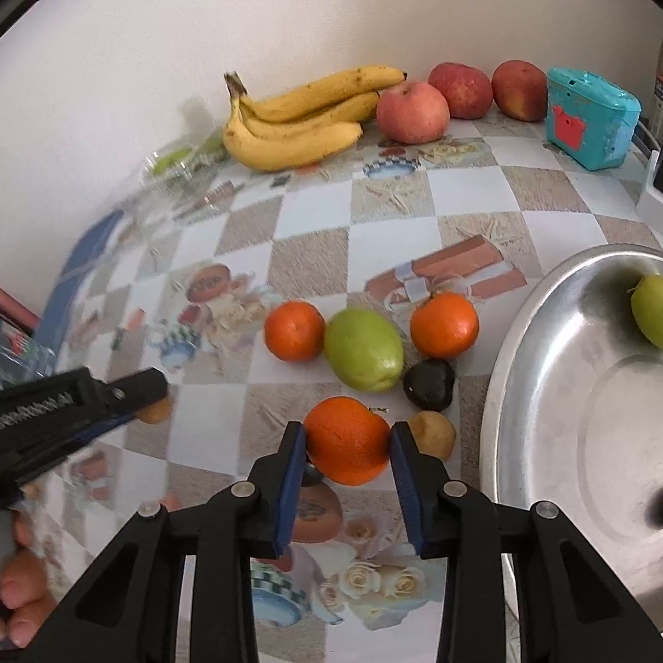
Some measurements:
Would you mind estimating how wide the dark fruit at pixel (x=429, y=381) is? Use mm. 25 mm
Checking: how far is the steel bowl from my camera right now? Use mm. 126 mm
How much distance lies between the dark fruit at pixel (x=429, y=381) and the steel bowl at pixel (x=596, y=422), point to point? Use mm. 101 mm
How far is the dark fruit at pixel (x=429, y=381) from where the picture was taken? Use mm. 147 mm
